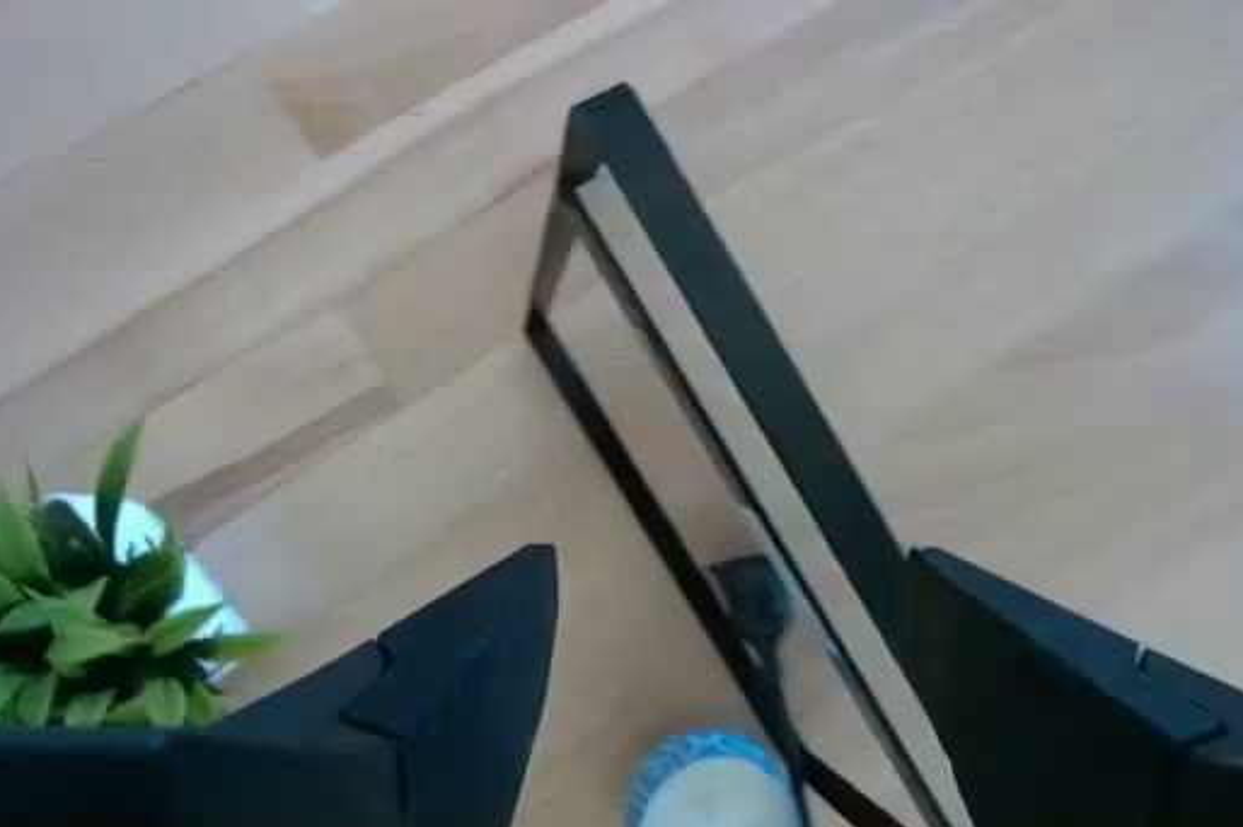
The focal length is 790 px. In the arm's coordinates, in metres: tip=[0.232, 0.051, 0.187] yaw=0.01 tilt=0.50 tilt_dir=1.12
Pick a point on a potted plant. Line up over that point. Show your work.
Potted plant: pixel (20, 581)
Going straight down, the gripper lands at: (563, 540)
Error right in the picture ≈ -0.130 m
Error up in the picture ≈ -0.005 m
Picture right, in the arm's axes = (cos(yaw), sin(yaw)) = (cos(0.01), sin(0.01)) = (1.000, 0.010)
Picture up, in the arm's axes = (-sin(yaw), cos(yaw)) = (-0.010, 1.000)
Move = error right × picture right + error up × picture up = -0.130 × (1.000, 0.010) + (-0.005) × (-0.010, 1.000) = (-0.130, -0.006) m
Goal = tip + move = (0.232, 0.051) + (-0.130, -0.006) = (0.102, 0.045) m
Length of the move = √((-0.130)² + (-0.006)²) = 0.130 m
Lined up before moving (within 0.02 m)? 0.130 ≥ 0.02, so no
